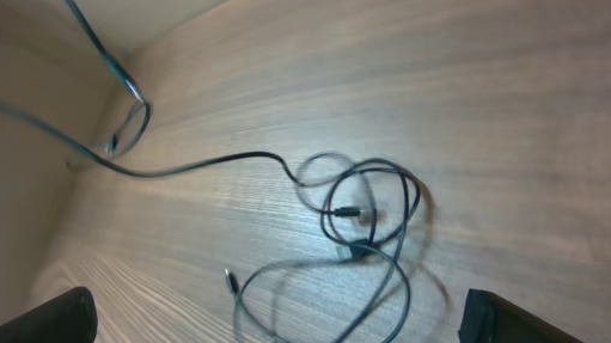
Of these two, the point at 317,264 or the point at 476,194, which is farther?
the point at 317,264

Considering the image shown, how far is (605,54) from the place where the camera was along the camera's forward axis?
0.269m

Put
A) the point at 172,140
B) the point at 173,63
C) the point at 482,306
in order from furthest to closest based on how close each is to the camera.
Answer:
the point at 173,63 > the point at 172,140 > the point at 482,306

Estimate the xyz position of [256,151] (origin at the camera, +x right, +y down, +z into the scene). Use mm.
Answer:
(-62, -25, 481)

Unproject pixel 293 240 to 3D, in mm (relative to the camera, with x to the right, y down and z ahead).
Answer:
(-13, 70, 392)

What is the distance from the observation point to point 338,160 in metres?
0.390

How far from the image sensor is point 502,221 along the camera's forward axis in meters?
0.274

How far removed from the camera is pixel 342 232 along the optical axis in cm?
35.7

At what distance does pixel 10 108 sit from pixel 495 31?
38.44 inches

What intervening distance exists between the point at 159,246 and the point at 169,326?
4.84 inches

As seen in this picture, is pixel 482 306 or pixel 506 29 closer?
pixel 482 306

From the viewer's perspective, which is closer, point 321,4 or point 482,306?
point 482,306

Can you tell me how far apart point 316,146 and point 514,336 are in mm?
346

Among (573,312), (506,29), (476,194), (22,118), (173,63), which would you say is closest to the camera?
(573,312)

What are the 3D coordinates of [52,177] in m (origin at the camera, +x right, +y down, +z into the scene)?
(-0.613, 0.014, 0.900)

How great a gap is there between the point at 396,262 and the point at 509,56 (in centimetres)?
18.6

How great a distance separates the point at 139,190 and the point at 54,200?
39.9 centimetres

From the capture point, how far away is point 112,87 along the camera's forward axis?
98.1cm

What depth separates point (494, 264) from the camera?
0.268m

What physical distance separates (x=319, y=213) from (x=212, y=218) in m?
0.176

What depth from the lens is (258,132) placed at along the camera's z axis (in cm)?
49.5

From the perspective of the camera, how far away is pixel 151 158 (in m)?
0.678

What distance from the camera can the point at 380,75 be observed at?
39.4 cm
